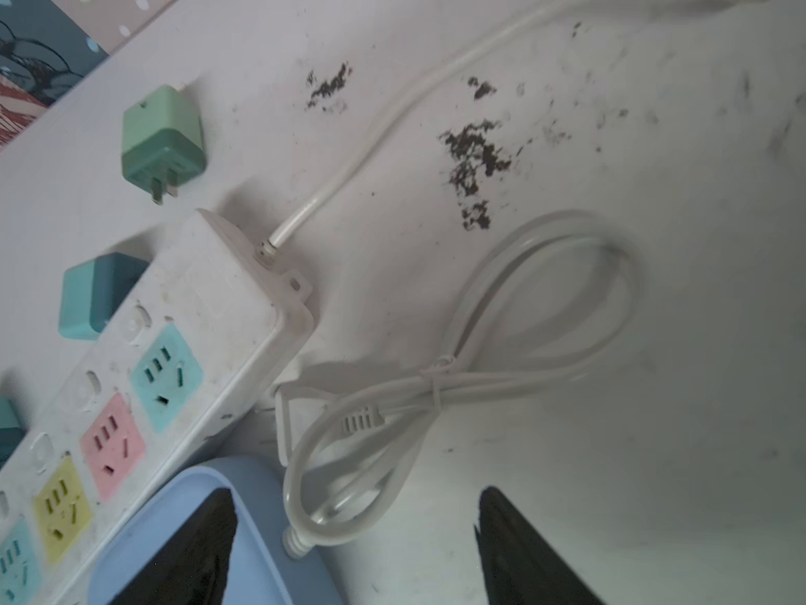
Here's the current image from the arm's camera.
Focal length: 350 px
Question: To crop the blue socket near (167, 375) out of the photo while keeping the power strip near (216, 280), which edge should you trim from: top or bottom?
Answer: bottom

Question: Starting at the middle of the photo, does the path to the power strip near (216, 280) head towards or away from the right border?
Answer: away from

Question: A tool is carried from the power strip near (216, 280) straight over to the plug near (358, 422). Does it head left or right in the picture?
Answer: right

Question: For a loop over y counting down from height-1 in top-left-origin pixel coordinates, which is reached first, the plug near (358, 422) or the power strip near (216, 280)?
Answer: the plug

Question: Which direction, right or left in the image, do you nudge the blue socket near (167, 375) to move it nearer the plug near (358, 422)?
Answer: right

